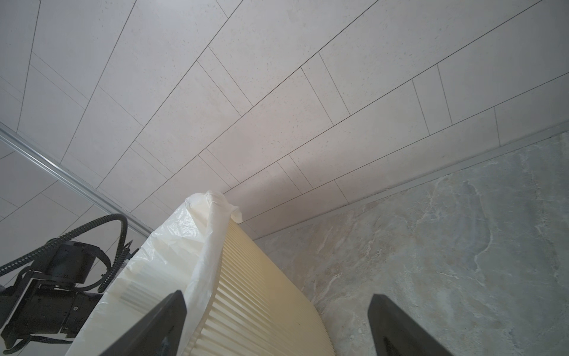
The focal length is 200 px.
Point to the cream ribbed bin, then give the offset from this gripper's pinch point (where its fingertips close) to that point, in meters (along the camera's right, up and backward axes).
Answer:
[255, 292], offset (-0.024, -0.062, -0.137)

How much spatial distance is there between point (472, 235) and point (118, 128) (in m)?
0.781

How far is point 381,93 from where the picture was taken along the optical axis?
1.269ft

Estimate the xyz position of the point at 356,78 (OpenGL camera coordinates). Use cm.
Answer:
(15.3, 19.4, -37.6)

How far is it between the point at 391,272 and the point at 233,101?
1.450ft

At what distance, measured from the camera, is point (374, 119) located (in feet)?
1.368

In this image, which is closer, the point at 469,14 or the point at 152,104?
the point at 469,14

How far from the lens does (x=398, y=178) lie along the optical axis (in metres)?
0.488

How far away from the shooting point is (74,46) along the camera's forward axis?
409mm

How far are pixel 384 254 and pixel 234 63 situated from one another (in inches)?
17.76

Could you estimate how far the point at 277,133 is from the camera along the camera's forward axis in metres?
0.463

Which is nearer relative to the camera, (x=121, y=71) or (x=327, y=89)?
(x=327, y=89)

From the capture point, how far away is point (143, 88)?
0.441 meters

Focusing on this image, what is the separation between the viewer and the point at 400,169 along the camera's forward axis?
0.474 m

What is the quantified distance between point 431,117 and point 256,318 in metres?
0.465

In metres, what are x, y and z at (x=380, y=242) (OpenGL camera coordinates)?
(0.214, -0.102, -0.408)

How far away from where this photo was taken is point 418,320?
0.966 feet
